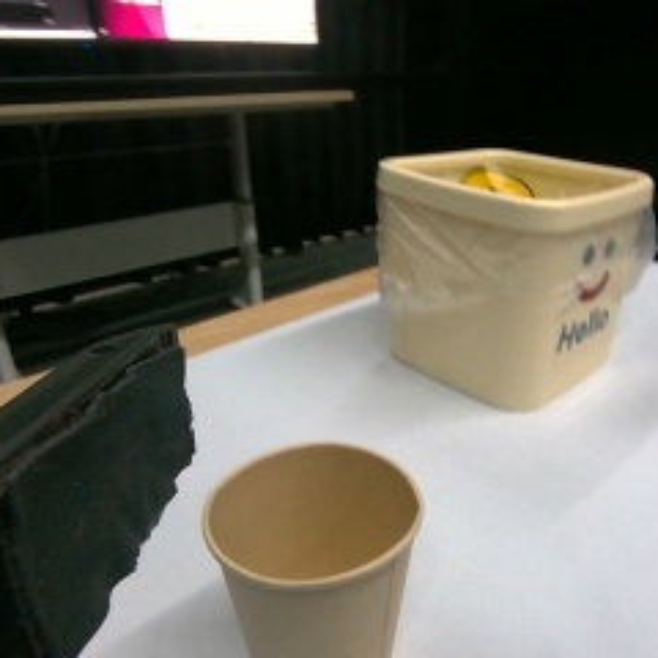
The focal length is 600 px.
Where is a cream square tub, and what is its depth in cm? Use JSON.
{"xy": [514, 270], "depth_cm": 36.8}
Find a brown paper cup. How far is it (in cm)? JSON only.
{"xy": [313, 557], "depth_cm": 25.7}
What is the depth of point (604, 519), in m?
0.320
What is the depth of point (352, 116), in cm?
263.9
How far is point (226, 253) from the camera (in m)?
2.546
